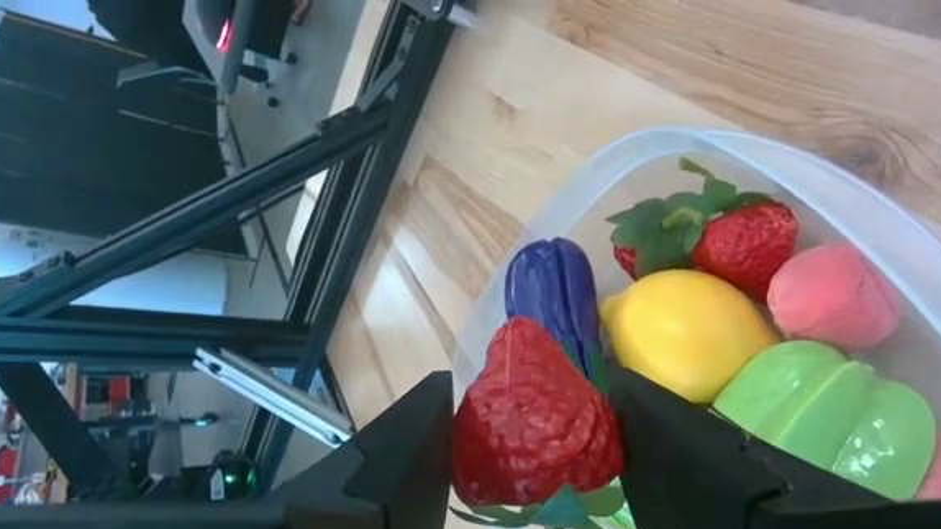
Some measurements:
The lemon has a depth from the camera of 6.3 in.
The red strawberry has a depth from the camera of 3.7 in.
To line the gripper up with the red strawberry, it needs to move 0.1 in to the left.
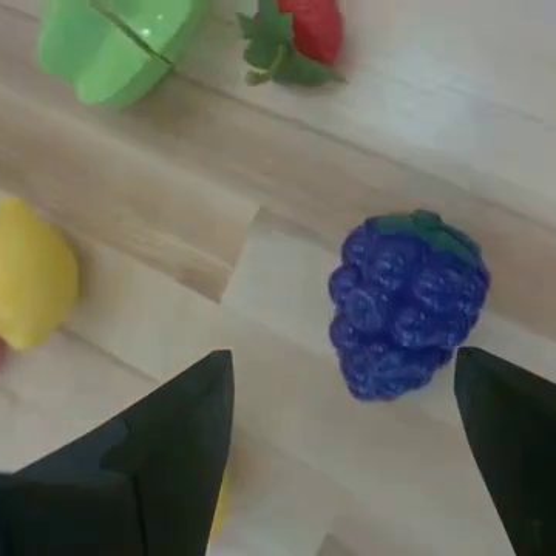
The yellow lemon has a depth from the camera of 7.5 in.
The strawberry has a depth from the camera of 6.4 in.
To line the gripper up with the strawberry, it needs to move 0.4 in to the left.
